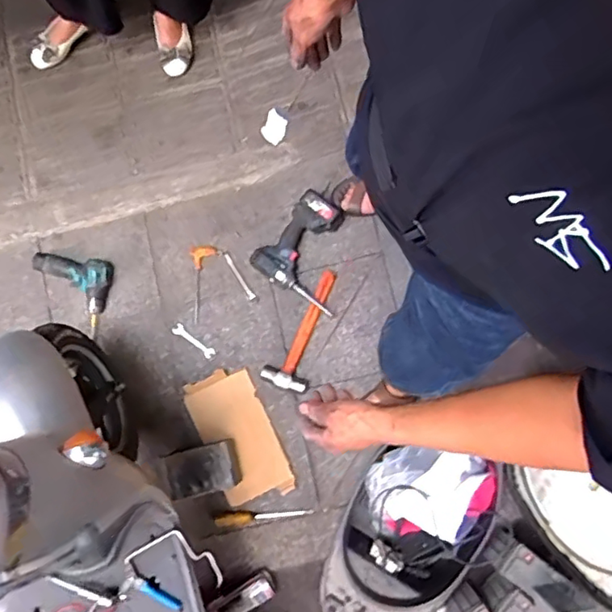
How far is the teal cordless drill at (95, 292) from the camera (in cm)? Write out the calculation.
Edge pixels: (33, 256), (97, 333)
Physical size parallel to the image plane ≈ 26.4 cm
Size in the image = √((97 − 33)² + (333 − 256)²) = 100 px
Focal length ≈ 570 px
Distance from the camera = focal length × physical size ÷ size in the image = 570 × 26.4 ÷ 100 = 150.5 cm
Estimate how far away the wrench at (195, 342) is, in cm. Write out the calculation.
Edge pixels: (174, 326), (213, 356)
Physical size parallel to the image plane ≈ 13.0 cm
Size in the image = √((213 − 174)² + (356 − 326)²) = 49 px
Distance from the camera = focal length × physical size ÷ size in the image = 570 × 13.0 ÷ 49 = 151.2 cm
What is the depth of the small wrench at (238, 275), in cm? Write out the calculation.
Edge pixels: (225, 251), (254, 301)
Physical size parallel to the image plane ≈ 15.4 cm
Size in the image = √((254 − 225)² + (301 − 251)²) = 58 px
Distance from the camera = focal length × physical size ÷ size in the image = 570 × 15.4 ÷ 58 = 151.3 cm
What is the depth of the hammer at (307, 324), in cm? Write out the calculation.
Edge pixels: (335, 273), (266, 381)
Physical size parallel to the image plane ≈ 33.1 cm
Size in the image = √((335 − 266)² + (381 − 273)²) = 128 px
Distance from the camera = focal length × physical size ÷ size in the image = 570 × 33.1 ÷ 128 = 147.4 cm
